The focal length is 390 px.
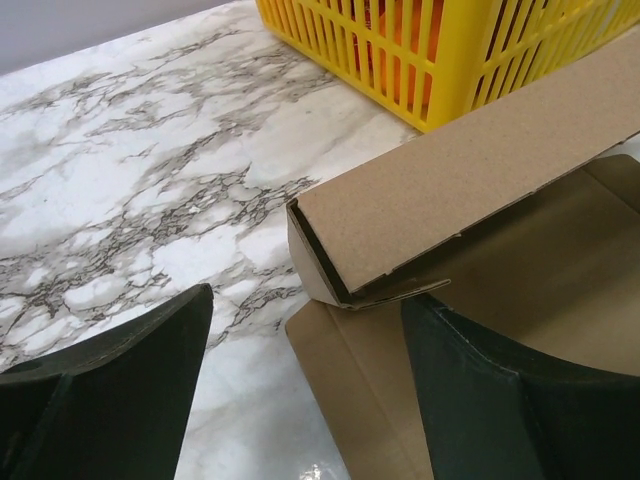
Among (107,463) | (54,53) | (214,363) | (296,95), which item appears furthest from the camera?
(54,53)

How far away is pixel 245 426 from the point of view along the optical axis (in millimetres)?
196

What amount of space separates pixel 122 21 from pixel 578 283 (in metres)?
0.521

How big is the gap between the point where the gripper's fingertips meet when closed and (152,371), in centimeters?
6.4

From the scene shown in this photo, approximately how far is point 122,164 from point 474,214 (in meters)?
0.291

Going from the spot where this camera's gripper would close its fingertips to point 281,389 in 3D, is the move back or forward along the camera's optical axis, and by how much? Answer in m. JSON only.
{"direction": "forward", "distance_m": 0.055}

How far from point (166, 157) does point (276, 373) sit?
205 millimetres

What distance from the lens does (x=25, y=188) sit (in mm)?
312

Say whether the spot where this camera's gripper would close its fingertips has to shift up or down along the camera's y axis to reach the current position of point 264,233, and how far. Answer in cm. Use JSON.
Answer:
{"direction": "up", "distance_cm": 2.6}

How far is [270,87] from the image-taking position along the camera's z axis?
360 millimetres

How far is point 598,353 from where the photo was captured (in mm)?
197

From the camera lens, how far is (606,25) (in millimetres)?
311

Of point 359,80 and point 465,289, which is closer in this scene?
point 465,289

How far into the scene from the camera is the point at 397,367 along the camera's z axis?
204 millimetres

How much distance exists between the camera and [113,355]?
8.2 centimetres

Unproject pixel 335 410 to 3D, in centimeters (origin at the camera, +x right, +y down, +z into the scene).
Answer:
(0.6, 8.3, 19.5)

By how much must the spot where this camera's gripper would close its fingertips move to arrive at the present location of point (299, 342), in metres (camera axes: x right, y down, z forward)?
(-0.006, 0.035, 0.068)

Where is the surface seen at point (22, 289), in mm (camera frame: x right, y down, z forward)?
(-198, 30, 256)

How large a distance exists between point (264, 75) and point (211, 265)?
0.212 metres

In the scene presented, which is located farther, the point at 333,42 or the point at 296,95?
the point at 296,95

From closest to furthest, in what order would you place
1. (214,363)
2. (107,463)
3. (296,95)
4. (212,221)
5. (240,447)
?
(107,463)
(240,447)
(214,363)
(212,221)
(296,95)

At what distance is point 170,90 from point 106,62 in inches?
4.24

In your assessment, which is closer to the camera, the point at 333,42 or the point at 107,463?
the point at 107,463

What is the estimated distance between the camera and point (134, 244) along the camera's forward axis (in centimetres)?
26.9

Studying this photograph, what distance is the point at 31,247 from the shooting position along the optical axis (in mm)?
276

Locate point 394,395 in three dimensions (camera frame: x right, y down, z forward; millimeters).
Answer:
(36, 76, 197)

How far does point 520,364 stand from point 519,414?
0.051ft
